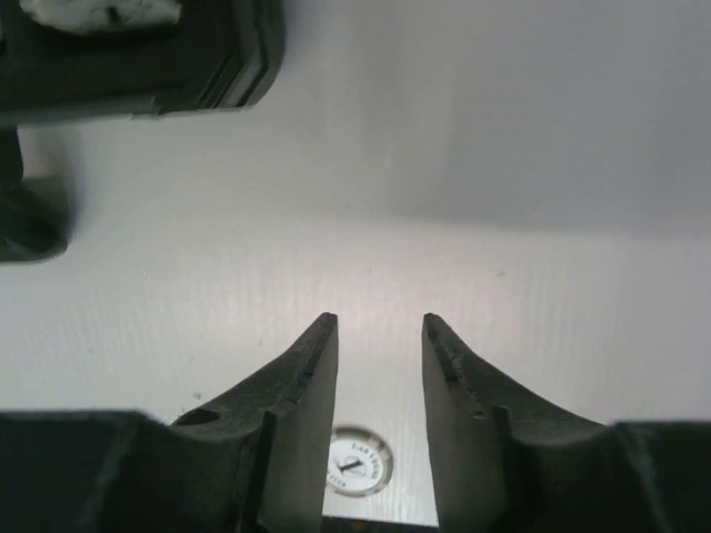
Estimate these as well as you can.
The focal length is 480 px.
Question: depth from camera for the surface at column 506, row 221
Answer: around 18.0 centimeters

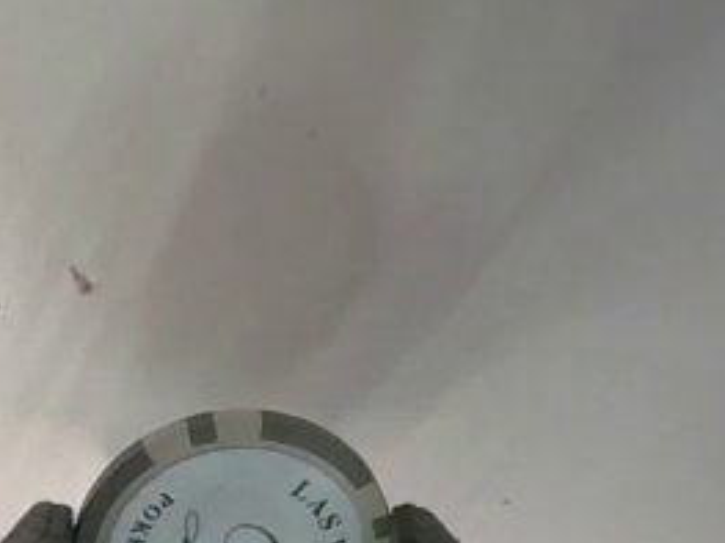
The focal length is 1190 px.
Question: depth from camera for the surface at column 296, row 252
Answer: around 16.0 centimeters

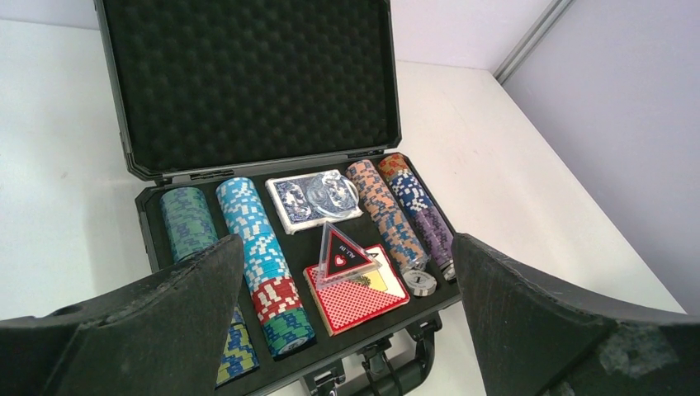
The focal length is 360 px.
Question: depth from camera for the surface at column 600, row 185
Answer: around 76.3 centimeters

